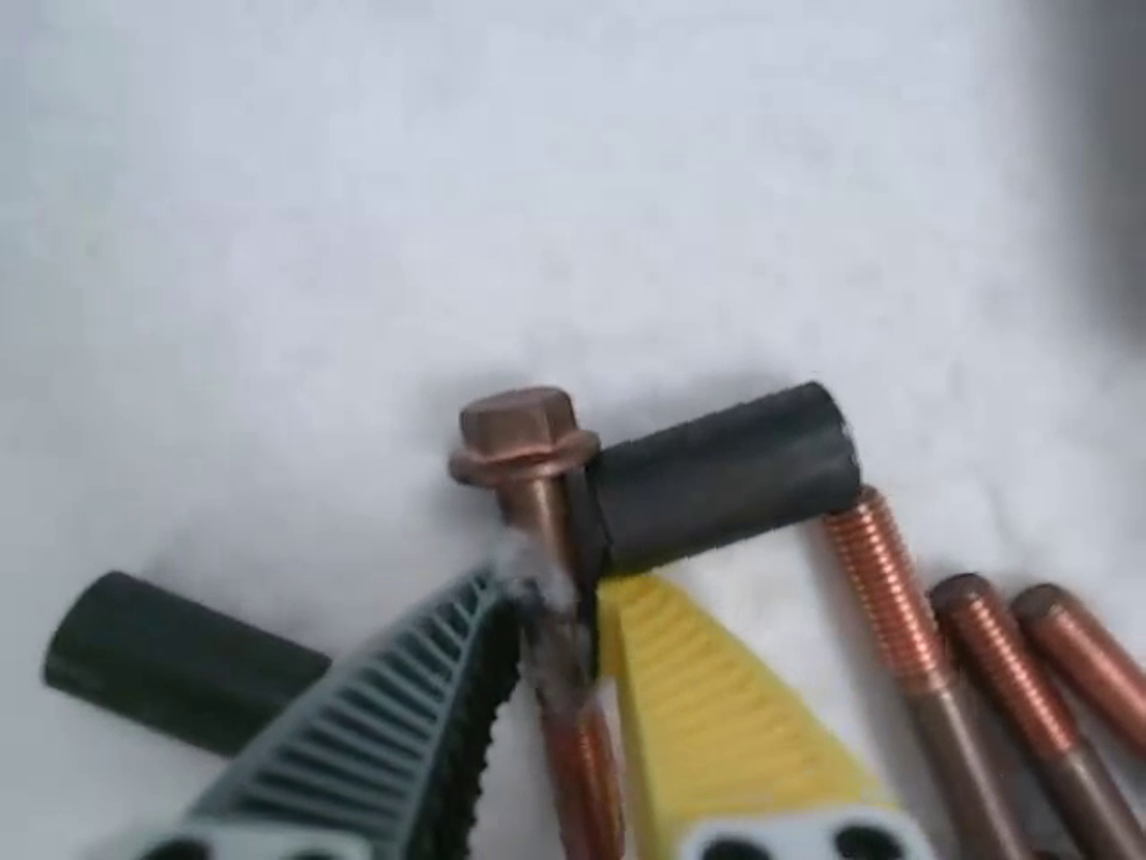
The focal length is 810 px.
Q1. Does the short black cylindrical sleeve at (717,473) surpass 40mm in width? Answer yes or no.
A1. No.

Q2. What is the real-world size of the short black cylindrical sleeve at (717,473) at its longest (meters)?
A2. About 0.036m.

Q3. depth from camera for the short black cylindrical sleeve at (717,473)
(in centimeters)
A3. 10.9cm, roughly.

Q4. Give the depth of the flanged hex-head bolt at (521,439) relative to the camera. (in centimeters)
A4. 10.5cm, roughly.

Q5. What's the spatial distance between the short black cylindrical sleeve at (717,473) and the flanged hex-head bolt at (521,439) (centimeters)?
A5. It comes to 2.7cm.

